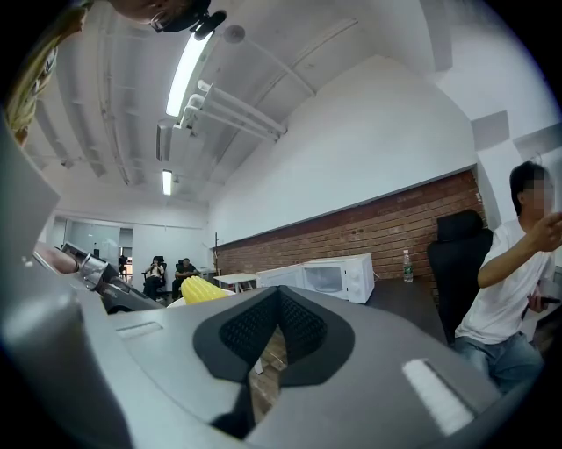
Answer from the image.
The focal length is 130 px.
<question>Can you measure the surface at x=330, y=218 to the surface at x=256, y=243?</question>
<answer>Close to 1.39m.</answer>
<question>How far from the camera would you say the surface at x=212, y=144 is?</question>
<answer>2.21m, roughly.</answer>
<question>Please estimate how far the surface at x=223, y=182 lies from the surface at x=194, y=263.</question>
<answer>Straight line: 2.81m.</answer>
<question>What depth does the camera see the surface at x=343, y=210 at?</question>
<answer>I'd say 1.21m.</answer>
<question>distance camera the surface at x=375, y=122</question>
<answer>The camera is 0.87m from the surface at x=375, y=122.</answer>
